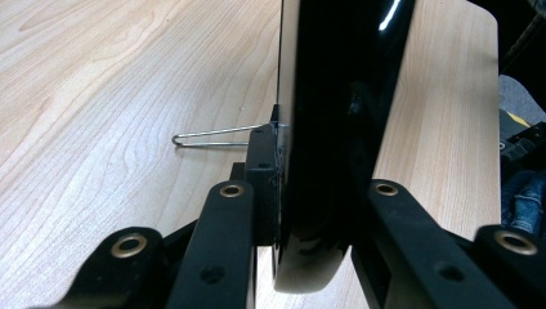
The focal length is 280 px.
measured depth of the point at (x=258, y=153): 10.1 cm
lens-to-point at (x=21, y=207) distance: 16.2 cm
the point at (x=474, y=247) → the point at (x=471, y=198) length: 21.1 cm
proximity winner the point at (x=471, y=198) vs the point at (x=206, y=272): the point at (x=206, y=272)
